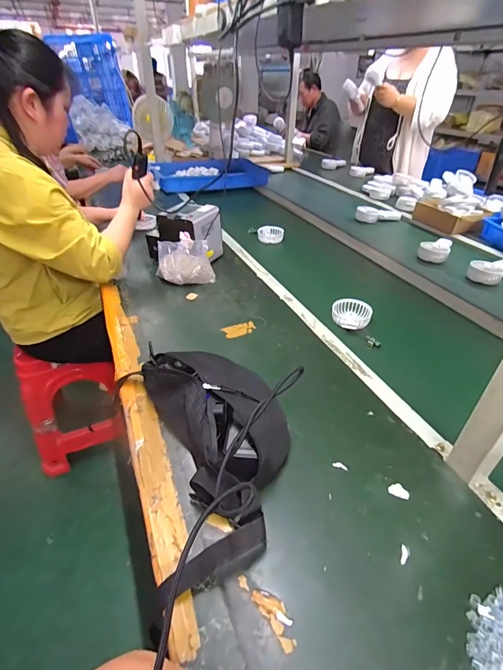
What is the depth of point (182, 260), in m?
0.893
